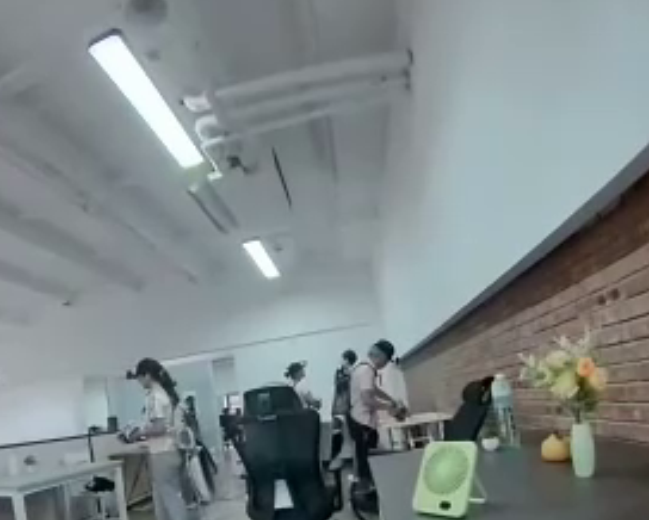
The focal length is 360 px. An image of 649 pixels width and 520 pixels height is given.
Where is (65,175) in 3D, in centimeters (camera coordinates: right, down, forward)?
(-236.7, -95.6, 303.2)

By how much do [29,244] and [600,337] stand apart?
5.07 m

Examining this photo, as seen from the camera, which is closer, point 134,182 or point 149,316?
point 134,182

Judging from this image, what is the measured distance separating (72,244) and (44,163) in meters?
1.69

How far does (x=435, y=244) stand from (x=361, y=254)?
3.16m

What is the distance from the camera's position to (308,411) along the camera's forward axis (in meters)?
1.74

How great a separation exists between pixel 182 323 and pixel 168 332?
9.88 inches

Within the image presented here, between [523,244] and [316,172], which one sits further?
[316,172]

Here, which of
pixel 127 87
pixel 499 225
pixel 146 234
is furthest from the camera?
pixel 146 234

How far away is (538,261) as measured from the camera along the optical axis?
1.39 meters

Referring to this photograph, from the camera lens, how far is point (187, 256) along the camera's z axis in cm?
495.1

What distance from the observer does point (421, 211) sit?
2648 millimetres

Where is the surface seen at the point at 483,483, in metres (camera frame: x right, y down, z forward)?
(0.436, 0.541, 0.788)

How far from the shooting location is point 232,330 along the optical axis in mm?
4950

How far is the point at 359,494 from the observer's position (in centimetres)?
169.3

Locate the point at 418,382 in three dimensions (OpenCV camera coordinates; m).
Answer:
(1.150, 1.392, 4.088)

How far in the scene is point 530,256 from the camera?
1.32 meters

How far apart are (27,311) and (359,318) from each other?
513.5 centimetres

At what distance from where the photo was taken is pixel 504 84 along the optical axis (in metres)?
1.25

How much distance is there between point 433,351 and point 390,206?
1.47 m

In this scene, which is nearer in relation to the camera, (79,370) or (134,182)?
(134,182)

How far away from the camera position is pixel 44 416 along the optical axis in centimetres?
378.7

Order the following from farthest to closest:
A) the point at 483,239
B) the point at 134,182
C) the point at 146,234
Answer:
the point at 146,234
the point at 134,182
the point at 483,239
